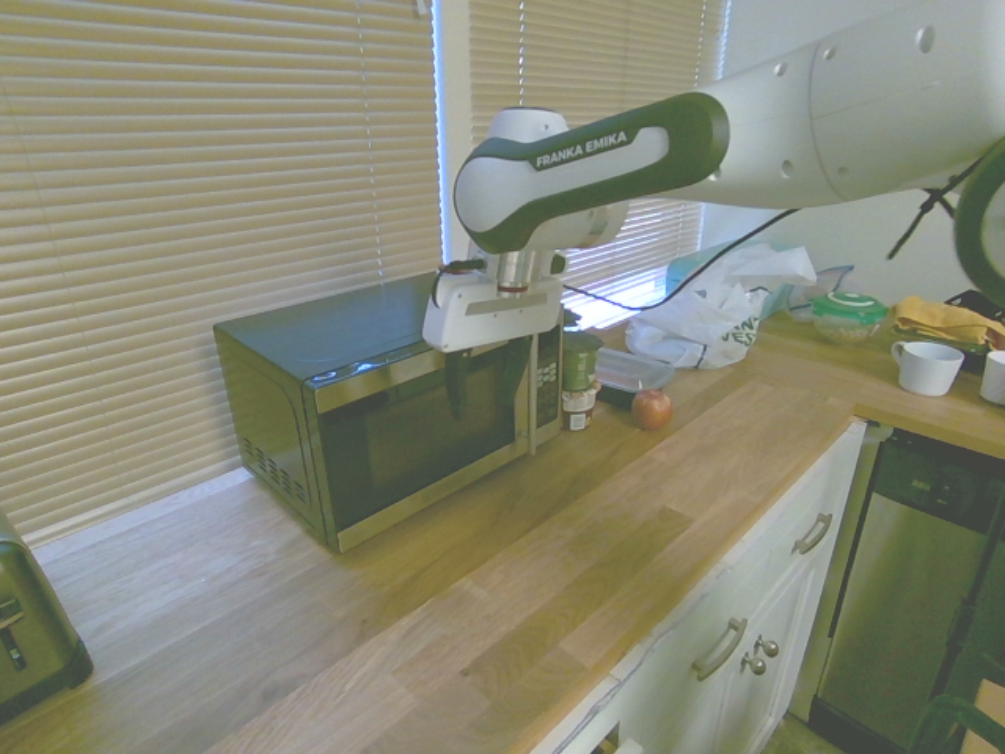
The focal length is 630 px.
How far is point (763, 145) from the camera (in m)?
0.417
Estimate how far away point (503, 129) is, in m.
0.635
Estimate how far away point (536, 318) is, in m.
0.772
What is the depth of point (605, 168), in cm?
46.7
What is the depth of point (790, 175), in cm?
42.1
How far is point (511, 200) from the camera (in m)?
0.524
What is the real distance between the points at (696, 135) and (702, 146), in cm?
0.9
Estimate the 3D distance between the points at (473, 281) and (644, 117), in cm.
27.7
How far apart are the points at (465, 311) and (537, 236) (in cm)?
15.2
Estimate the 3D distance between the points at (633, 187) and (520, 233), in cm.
11.3
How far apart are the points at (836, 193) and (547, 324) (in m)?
0.410
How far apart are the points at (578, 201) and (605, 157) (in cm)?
3.9
